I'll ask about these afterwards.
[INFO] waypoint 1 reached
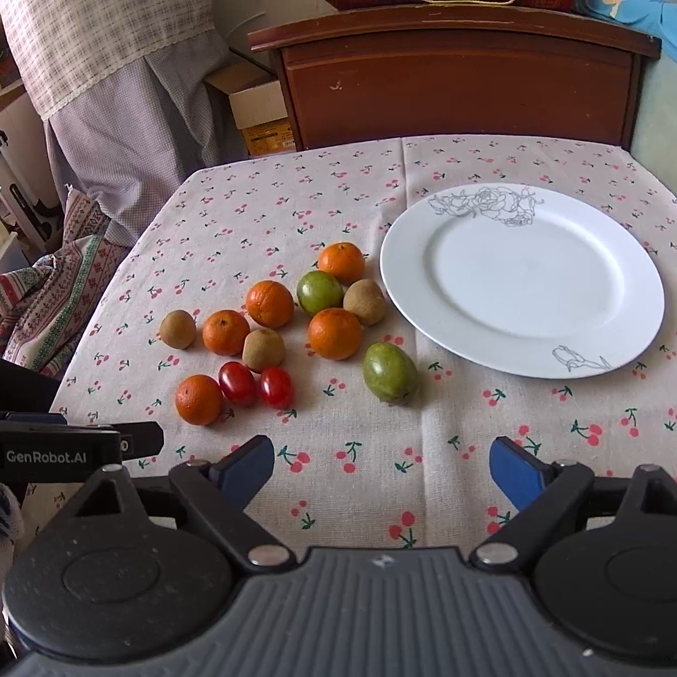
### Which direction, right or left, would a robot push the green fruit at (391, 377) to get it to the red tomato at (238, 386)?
left

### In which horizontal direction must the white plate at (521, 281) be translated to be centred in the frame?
left

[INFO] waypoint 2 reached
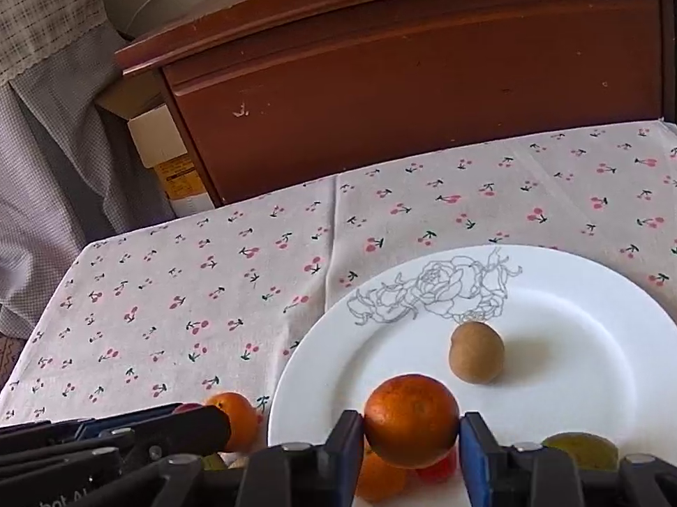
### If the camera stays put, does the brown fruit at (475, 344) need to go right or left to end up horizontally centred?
left

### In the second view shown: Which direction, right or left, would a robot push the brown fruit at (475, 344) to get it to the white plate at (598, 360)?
right

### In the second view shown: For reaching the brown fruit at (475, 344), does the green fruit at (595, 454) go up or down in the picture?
up

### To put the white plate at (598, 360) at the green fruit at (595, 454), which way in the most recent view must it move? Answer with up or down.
down

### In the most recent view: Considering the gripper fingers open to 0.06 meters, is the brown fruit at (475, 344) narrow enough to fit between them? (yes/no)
Yes.

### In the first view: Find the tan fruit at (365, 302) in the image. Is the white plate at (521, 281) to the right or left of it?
right

